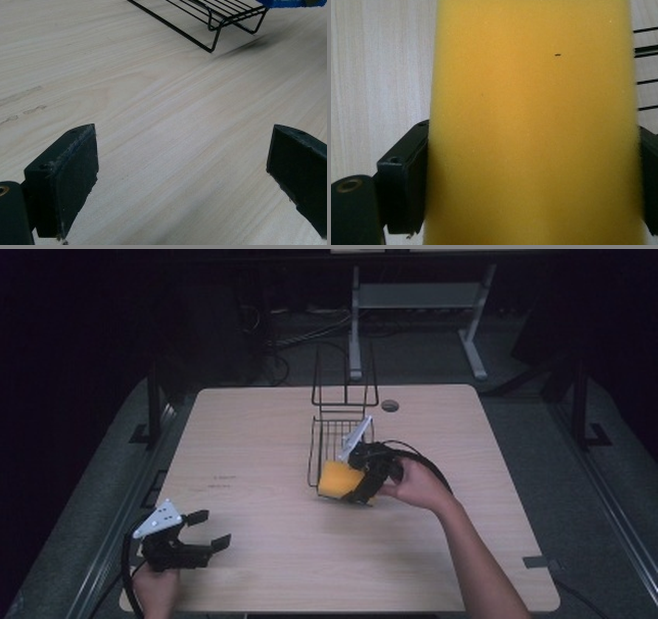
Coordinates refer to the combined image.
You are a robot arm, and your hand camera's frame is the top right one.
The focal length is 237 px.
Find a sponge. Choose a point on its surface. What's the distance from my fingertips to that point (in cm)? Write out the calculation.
Where the fingertips would meet: at (520, 132), depth: about 11.2 cm
Sponge: at (533, 119), depth: about 7.3 cm
Forward = object depth - fingertip depth = 7.3 - 11.2 = -3.9 cm
Right of the fingertips: about 0.1 cm
Down from the fingertips: about -0.7 cm
Distance = sqrt(forward^2 + right^2 + down^2) = sqrt((-3.9)^2 + 0.1^2 + (-0.7)^2) = 4.0 cm
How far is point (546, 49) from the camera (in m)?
0.076
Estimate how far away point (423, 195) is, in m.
0.074
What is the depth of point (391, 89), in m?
0.187
